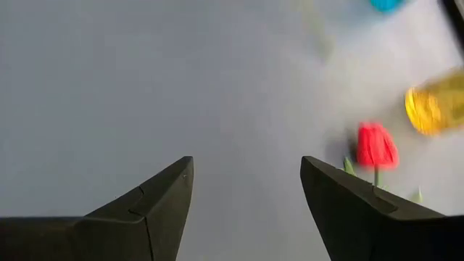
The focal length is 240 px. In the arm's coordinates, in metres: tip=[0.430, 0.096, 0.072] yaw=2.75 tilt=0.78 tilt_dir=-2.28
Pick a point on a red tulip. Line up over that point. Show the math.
Red tulip: pixel (378, 151)
Where the gripper would land: (213, 188)
Error right in the picture ≈ 0.150 m
Error up in the picture ≈ 0.035 m
Picture right, in the arm's axes = (cos(yaw), sin(yaw)) = (cos(2.75), sin(2.75)) = (-0.924, 0.382)
Picture up, in the arm's axes = (-sin(yaw), cos(yaw)) = (-0.382, -0.924)
Move = error right * picture right + error up * picture up = 0.150 * (-0.924, 0.382) + 0.035 * (-0.382, -0.924) = (-0.152, 0.025) m
Target = tip + move = (0.430, 0.096) + (-0.152, 0.025) = (0.278, 0.121) m
Distance to move = sqrt((-0.152)^2 + 0.025^2) = 0.154 m
Already lined up (within 0.02 m)? 0.154 >= 0.02, so no
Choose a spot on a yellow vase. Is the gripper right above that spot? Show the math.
Yellow vase: pixel (433, 100)
Where the gripper would land: (213, 188)
Error right in the picture ≈ 0.250 m
Error up in the picture ≈ 0.103 m
Picture right, in the arm's axes = (cos(yaw), sin(yaw)) = (cos(2.75), sin(2.75)) = (-0.924, 0.382)
Picture up, in the arm's axes = (-sin(yaw), cos(yaw)) = (-0.382, -0.924)
Move = error right * picture right + error up * picture up = 0.250 * (-0.924, 0.382) + 0.103 * (-0.382, -0.924) = (-0.270, 0.000) m
Target = tip + move = (0.430, 0.096) + (-0.270, 0.000) = (0.160, 0.096) m
Distance to move = sqrt((-0.270)^2 + 0.000^2) = 0.270 m
Lined up (within 0.02 m)? 0.270 >= 0.02, so no
